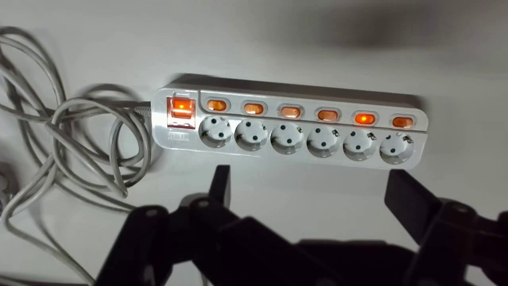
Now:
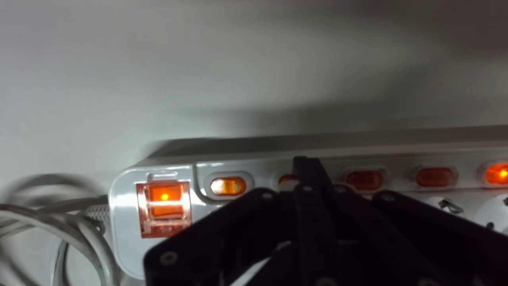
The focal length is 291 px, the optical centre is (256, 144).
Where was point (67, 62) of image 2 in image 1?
[127, 16]
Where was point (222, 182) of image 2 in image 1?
[213, 102]
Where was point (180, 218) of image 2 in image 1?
[188, 119]
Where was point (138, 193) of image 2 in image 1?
[167, 102]
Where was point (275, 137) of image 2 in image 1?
[248, 80]
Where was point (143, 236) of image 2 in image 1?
[168, 126]
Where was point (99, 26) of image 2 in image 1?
out of view
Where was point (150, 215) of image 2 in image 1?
[172, 115]
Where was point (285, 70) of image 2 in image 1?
[258, 40]
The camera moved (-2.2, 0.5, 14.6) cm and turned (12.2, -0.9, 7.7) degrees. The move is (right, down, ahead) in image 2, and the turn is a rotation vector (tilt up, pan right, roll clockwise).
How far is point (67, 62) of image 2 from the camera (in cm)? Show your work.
In image 1: (127, 16)
Lens distortion: small
Corrected for the turn = (127, 16) rotated by (-12.2, 0.9, -7.7) degrees = (129, 101)
Shift in x = 129 - 67 = 62 px
Pixels from centre = 129 - 256 = -127 px
Depth = (focal length × move right - pixels from centre × move ahead) / shift = (291 × (-2.2) - (-127) × 14.6) / 62 = (-640.2 - (-1854.2)) / 62 = 1214 / 62 = 19.6 cm
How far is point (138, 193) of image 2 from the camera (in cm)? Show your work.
In image 1: (167, 102)
Lens distortion: small
Corrected for the turn = (167, 102) rotated by (-12.2, 0.9, -7.7) degrees = (172, 176)
Shift in x = 172 - 138 = 34 px
Pixels from centre = 172 - 256 = -84 px
Depth = (focal length × move right - pixels from centre × move ahead) / shift = (291 × (-2.2) - (-84) × 14.6) / 34 = (-640.2 - (-1226.4)) / 34 = 586.2 / 34 = 17.2 cm
